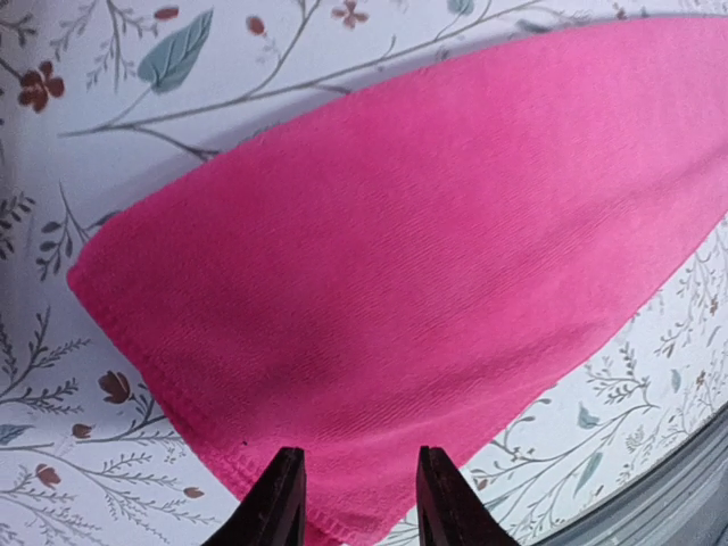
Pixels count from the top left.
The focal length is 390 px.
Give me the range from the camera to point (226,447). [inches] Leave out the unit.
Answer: 4.6
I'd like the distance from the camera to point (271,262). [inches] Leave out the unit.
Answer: 4.6
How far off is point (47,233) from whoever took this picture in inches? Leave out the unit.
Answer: 3.8
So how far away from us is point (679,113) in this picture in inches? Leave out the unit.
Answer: 6.6
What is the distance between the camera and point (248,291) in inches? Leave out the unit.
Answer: 4.5
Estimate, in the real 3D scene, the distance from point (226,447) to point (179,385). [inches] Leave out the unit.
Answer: 1.1
